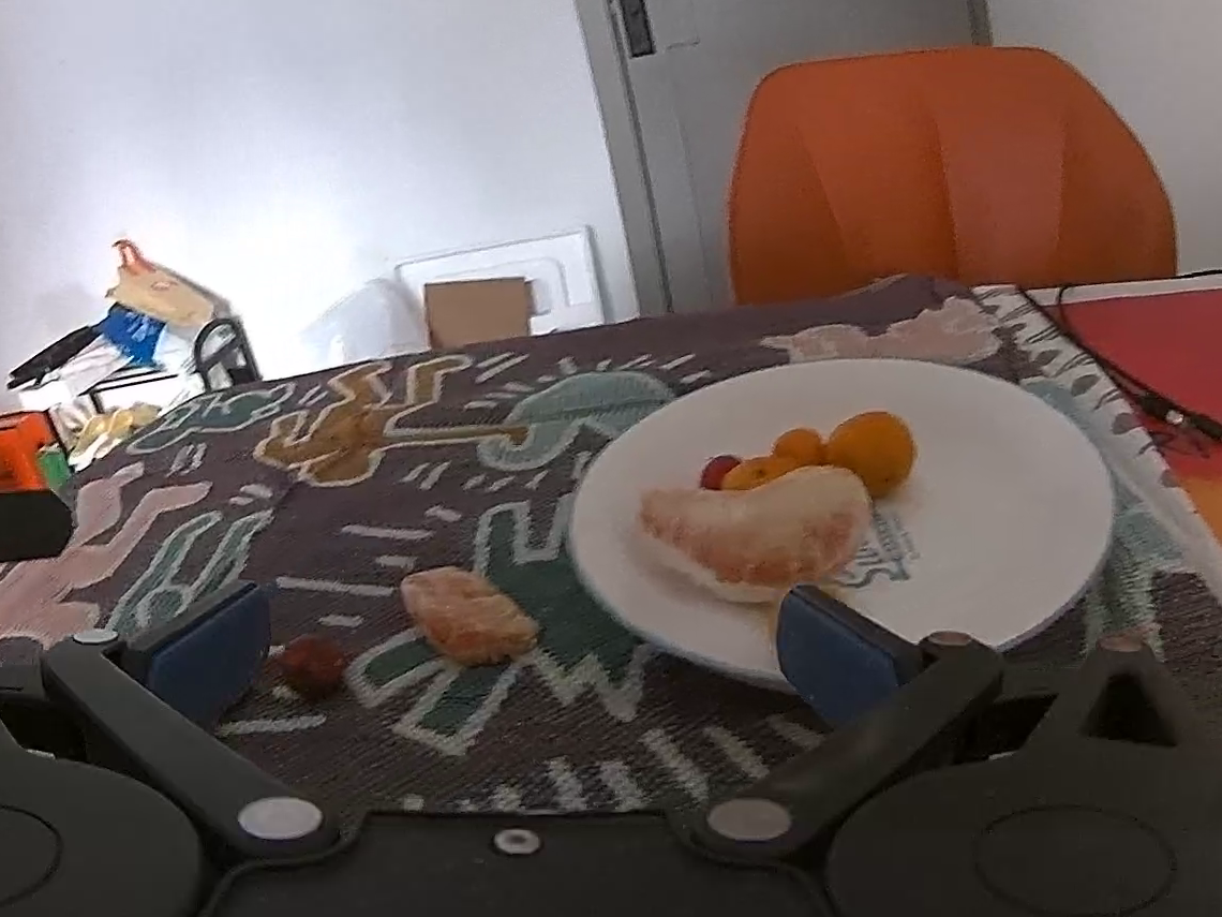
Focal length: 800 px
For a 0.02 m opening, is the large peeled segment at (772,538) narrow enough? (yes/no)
no

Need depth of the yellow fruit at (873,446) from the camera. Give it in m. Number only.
0.301

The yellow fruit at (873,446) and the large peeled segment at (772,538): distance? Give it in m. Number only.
0.076

